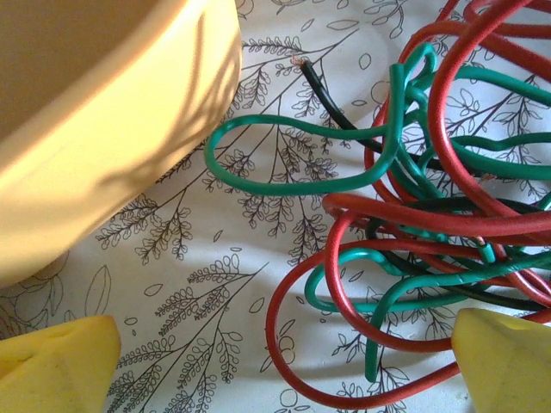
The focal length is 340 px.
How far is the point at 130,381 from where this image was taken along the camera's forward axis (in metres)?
0.112

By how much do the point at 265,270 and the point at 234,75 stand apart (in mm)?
66

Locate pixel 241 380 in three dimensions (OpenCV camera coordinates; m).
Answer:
(-0.012, 0.057, 0.109)

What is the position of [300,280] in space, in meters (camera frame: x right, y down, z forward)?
(0.007, 0.024, 0.112)

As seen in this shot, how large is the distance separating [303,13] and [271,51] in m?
0.019

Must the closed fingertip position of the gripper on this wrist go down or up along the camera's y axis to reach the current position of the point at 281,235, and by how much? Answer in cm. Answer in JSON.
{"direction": "up", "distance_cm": 2.5}

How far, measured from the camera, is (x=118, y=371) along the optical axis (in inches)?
4.46

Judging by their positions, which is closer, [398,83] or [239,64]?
[398,83]

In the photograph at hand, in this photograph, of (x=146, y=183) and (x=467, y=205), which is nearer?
(x=467, y=205)

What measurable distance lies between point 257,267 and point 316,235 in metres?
0.023

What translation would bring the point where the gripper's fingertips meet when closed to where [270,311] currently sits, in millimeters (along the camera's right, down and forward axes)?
(-4, -2, 11)

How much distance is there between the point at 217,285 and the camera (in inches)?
4.50

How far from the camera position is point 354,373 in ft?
0.347

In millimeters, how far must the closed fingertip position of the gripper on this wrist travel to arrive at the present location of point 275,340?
14

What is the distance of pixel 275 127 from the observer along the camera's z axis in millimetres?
121

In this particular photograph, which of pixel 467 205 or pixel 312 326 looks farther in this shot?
pixel 312 326

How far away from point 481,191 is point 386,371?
64 millimetres

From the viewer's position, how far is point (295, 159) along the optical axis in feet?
0.389

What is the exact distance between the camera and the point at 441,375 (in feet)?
0.327

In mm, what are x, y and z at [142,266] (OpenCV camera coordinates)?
(-48, 21, 118)

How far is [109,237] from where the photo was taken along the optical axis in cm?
12.1

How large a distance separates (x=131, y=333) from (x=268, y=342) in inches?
1.91

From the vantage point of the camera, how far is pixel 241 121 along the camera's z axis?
0.400 ft

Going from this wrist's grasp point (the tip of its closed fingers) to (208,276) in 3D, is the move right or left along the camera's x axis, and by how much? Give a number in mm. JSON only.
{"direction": "left", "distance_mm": 26}

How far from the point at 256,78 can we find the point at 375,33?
0.155ft
